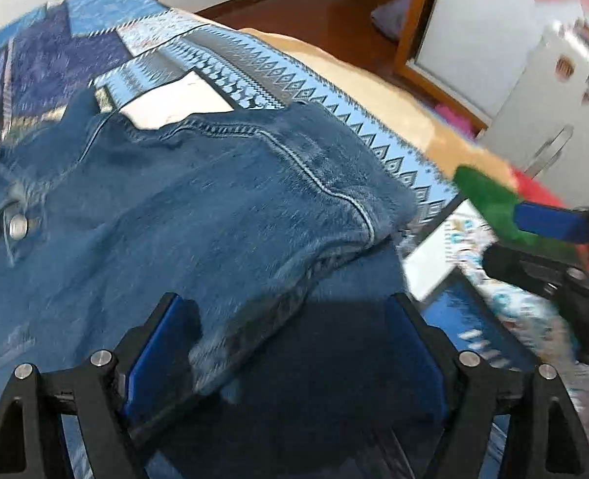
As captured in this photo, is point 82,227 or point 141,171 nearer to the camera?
point 82,227

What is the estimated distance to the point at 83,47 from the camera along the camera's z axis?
313 mm

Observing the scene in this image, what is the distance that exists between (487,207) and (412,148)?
0.076 metres

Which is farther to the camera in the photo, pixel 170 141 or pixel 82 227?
pixel 170 141

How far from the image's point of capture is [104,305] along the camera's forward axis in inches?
5.66

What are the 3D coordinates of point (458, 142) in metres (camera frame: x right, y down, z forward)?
(0.151, -0.086, 0.235)

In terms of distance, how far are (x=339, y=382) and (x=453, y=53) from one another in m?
1.149

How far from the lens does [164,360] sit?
3.37 inches

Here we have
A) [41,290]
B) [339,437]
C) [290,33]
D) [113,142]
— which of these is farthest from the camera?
[290,33]

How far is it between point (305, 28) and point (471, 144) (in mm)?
1411

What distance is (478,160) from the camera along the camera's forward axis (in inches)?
9.05

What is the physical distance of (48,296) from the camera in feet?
0.479

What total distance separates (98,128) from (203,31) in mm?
250

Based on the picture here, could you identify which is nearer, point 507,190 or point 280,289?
point 280,289

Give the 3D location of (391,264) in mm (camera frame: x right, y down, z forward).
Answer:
(56, 15, 166)

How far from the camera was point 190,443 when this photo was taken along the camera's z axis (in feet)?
0.392

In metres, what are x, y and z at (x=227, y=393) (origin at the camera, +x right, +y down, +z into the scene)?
(-0.032, 0.077, 0.132)

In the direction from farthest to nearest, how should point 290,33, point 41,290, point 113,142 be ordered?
point 290,33, point 113,142, point 41,290

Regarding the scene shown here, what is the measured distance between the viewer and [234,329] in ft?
0.435

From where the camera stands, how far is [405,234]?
18.6cm

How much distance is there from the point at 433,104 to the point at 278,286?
115.6 cm

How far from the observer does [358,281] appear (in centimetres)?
15.8

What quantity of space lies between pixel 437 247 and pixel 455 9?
1026 mm
